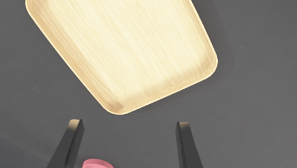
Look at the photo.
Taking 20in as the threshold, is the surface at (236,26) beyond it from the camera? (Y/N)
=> N
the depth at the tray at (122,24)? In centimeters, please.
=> 31.1cm
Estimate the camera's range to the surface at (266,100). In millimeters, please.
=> 395mm
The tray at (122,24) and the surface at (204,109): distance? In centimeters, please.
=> 23.3cm
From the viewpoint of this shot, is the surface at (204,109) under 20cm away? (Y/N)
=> N
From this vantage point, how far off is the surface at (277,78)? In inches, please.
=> 14.3in
